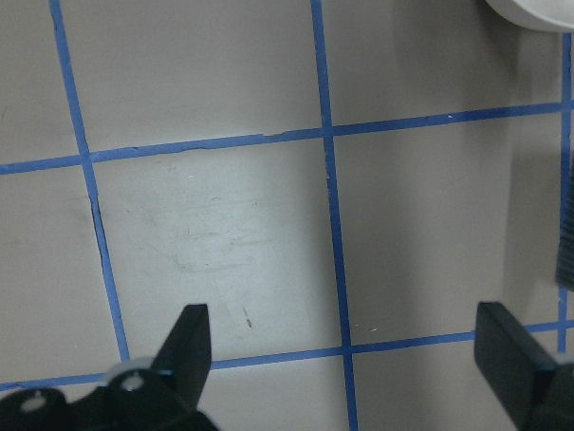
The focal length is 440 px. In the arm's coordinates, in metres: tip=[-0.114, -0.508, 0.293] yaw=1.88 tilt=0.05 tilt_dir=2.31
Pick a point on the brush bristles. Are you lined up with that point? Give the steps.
Brush bristles: at (573, 222)
Where the gripper would land: (314, 187)
Offset right in the picture ≈ 0.271 m
Offset up in the picture ≈ -0.043 m
Picture right, in the arm's axes = (cos(yaw), sin(yaw)) = (cos(1.88), sin(1.88)) = (-0.304, 0.953)
Picture up, in the arm's axes = (-sin(yaw), cos(yaw)) = (-0.953, -0.304)
Move = offset right × picture right + offset up × picture up = 0.271 × (-0.304, 0.953) + (-0.043) × (-0.953, -0.304) = (-0.041, 0.271) m
New position = tip + move = (-0.114, -0.508) + (-0.041, 0.271) = (-0.155, -0.237) m
Distance to move = √((-0.041)² + 0.271²) = 0.274 m
Lined up (within 0.02 m)? 0.274 ≥ 0.02, so no
